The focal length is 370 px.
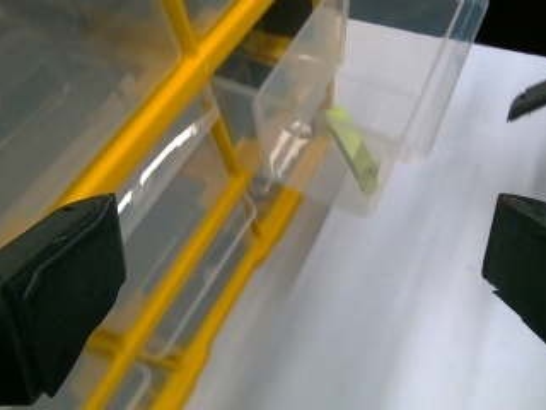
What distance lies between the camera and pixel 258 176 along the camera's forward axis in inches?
9.96

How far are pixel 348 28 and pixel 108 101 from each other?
0.427m

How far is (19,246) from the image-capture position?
0.222 ft

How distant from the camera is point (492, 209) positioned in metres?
0.340

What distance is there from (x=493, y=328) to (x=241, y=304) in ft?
0.680

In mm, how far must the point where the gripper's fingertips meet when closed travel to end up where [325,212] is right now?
250

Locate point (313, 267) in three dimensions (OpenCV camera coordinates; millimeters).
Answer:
(36, 56, 333)

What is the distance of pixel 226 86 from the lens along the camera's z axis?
6.96 inches

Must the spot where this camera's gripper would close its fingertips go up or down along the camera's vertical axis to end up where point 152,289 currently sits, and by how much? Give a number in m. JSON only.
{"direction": "down", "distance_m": 0.045}

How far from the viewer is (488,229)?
33.2 cm

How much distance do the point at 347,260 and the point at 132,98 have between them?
0.241 m

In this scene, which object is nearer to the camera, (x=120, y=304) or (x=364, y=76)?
(x=120, y=304)

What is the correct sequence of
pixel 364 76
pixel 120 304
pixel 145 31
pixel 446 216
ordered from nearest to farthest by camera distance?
pixel 145 31 → pixel 120 304 → pixel 446 216 → pixel 364 76

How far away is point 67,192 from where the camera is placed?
0.135m

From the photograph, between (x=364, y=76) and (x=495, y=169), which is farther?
(x=364, y=76)

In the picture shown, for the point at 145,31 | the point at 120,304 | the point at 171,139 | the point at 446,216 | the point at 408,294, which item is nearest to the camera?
the point at 145,31

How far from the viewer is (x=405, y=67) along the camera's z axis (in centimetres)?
43.9

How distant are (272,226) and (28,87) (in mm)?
233

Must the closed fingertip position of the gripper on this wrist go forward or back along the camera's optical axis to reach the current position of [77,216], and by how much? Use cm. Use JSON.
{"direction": "back", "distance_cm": 3.1}

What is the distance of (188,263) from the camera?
8.73 inches

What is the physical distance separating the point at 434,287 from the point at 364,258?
0.063 metres

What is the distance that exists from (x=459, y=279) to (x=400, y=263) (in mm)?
50

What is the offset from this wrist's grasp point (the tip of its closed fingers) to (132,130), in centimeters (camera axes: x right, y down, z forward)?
(-6.8, -3.2, 3.7)

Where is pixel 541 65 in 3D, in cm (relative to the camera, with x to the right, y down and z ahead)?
(30.5, -15.8, 41.3)

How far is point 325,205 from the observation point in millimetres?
362

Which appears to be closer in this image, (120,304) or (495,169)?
(120,304)

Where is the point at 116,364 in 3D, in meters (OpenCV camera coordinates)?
(-0.083, 0.085, 0.196)
